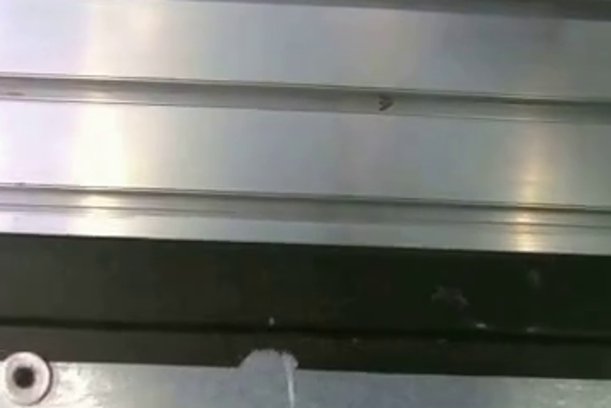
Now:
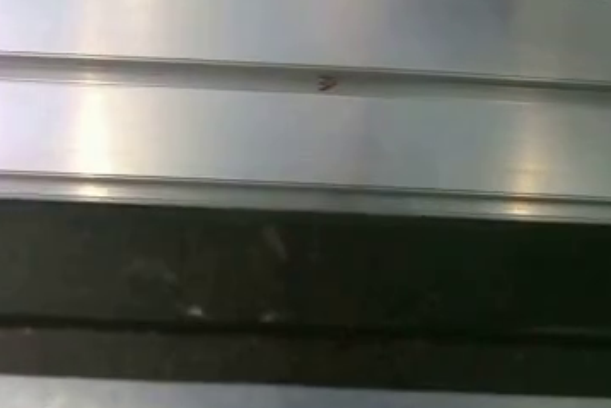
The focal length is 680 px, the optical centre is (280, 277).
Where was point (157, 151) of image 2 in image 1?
[233, 167]
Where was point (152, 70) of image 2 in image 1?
[227, 93]
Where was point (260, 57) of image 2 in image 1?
[326, 80]
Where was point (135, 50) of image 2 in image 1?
[211, 74]
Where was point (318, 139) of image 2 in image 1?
[380, 155]
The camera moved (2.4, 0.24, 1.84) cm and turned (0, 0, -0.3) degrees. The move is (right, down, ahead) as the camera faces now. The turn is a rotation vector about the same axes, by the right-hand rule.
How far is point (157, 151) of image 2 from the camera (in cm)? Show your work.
In image 1: (233, 167)
Lens distortion: small
Corrected for the turn = (233, 167) rotated by (0, 0, 0.3) degrees = (234, 167)
Parallax in x = 234 - 157 = 77 px
Pixels from centre = 234 - 280 = -46 px
Depth = (focal length · move right - pixels from centre · move ahead) / parallax = (680 · 2.4 - (-46) · 1.84) / 77 = (1632 - (-84.64)) / 77 = 1716.64 / 77 = 22.3 cm
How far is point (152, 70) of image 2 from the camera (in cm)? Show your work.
In image 1: (227, 93)
Lens distortion: small
Corrected for the turn = (227, 93) rotated by (0, 0, 0.3) degrees = (228, 93)
Parallax in x = 228 - 152 = 76 px
Pixels from centre = 228 - 280 = -52 px
Depth = (focal length · move right - pixels from centre · move ahead) / parallax = (680 · 2.4 - (-52) · 1.84) / 76 = (1632 - (-95.68)) / 76 = 1727.68 / 76 = 22.7 cm
